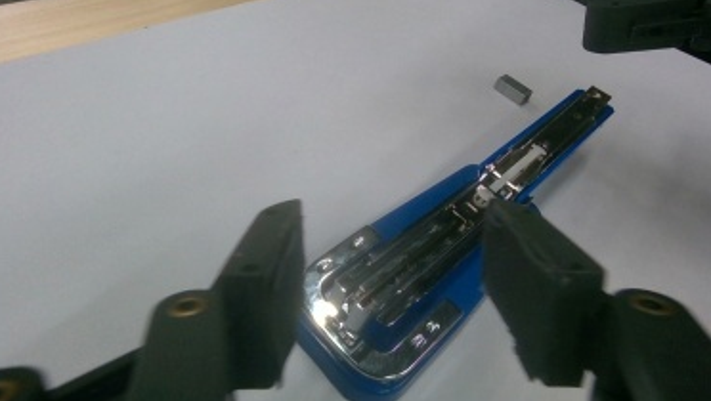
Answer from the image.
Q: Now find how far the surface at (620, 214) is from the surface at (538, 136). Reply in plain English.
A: Going straight from the surface at (538, 136) to the surface at (620, 214) covers 3.0 inches.
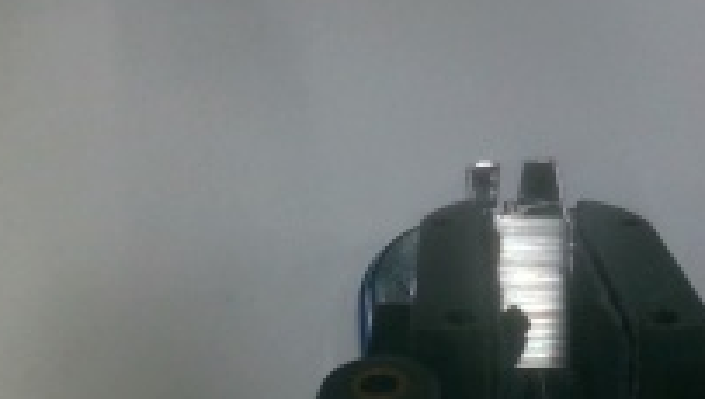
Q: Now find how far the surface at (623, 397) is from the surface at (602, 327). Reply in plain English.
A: Going straight from the surface at (602, 327) to the surface at (623, 397) covers 0.3 inches.
